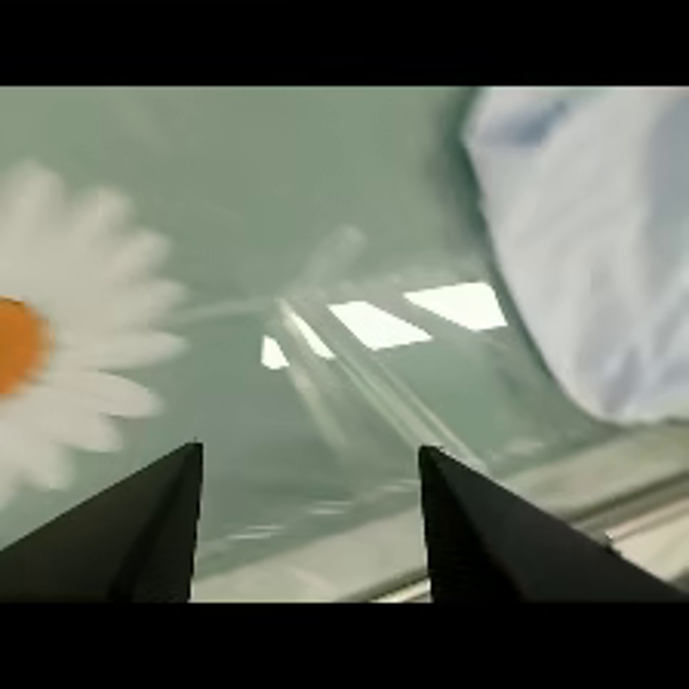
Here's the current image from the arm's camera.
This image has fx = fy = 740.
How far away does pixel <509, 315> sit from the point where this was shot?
That's 12.3 inches.

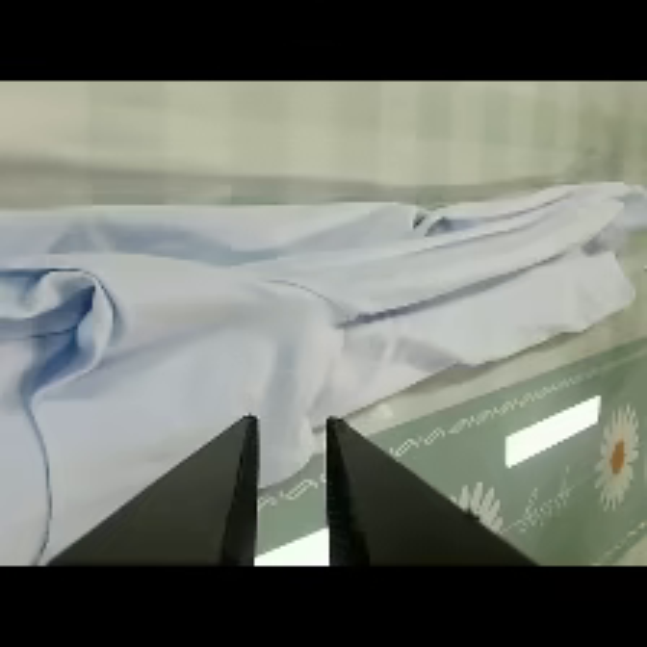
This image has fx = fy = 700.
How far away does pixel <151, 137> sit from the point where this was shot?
That's 12.6 inches.

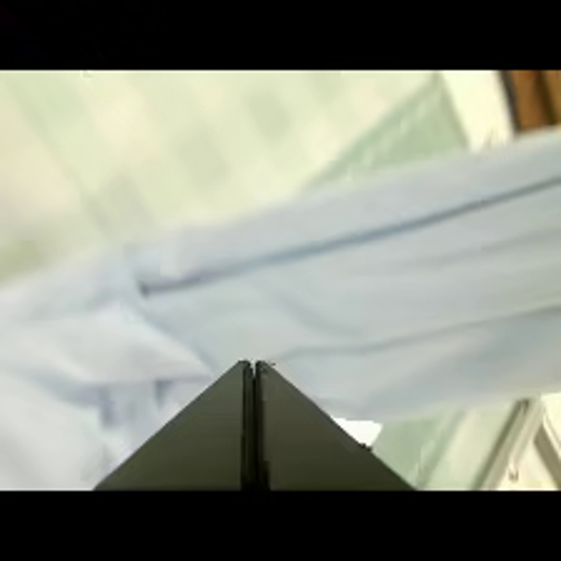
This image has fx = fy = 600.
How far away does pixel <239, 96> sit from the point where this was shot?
That's 17.8 inches.

